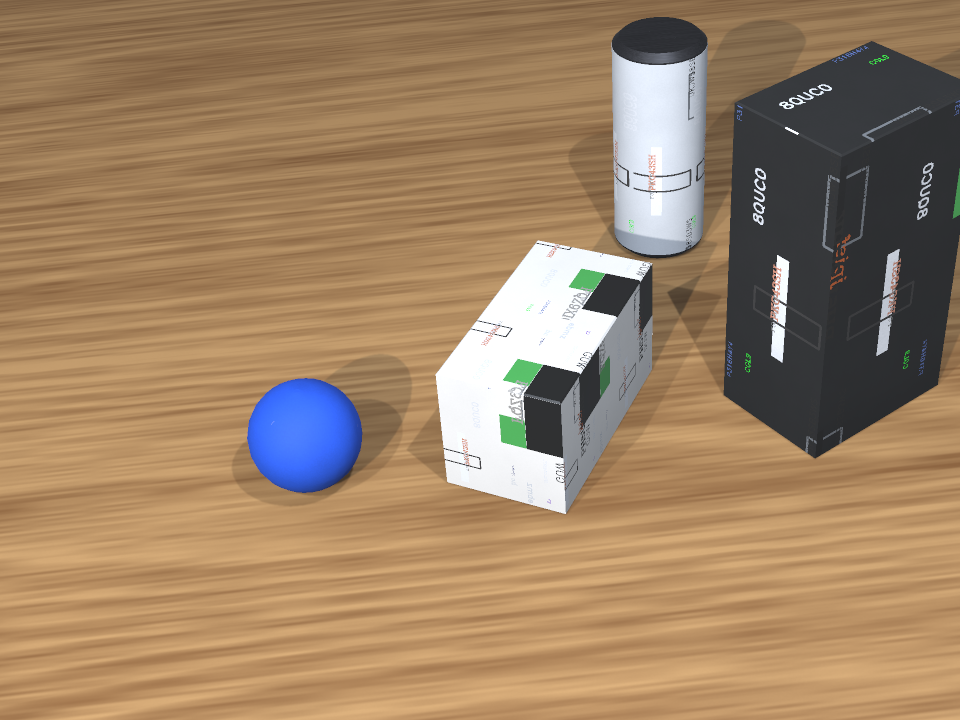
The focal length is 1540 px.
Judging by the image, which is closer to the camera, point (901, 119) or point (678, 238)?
point (901, 119)

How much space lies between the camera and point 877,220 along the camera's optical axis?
0.70 metres

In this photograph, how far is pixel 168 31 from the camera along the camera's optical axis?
3.971 feet

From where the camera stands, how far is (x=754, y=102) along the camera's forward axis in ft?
2.30

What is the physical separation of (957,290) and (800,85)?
0.22m

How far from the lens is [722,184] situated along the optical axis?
0.98 meters

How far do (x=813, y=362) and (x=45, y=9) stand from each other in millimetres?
790

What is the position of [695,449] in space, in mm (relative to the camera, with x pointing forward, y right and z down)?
(779, 109, 45)

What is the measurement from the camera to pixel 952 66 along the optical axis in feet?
3.54

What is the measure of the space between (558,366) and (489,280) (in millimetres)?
193

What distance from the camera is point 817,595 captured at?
0.69 metres

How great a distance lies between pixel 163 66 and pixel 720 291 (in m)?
0.50

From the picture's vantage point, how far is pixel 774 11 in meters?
1.17

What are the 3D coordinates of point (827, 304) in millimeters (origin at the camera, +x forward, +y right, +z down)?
(709, 160, -26)

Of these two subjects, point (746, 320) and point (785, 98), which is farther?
point (746, 320)

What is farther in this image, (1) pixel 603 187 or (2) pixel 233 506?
(1) pixel 603 187

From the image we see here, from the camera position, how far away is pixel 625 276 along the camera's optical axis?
780mm
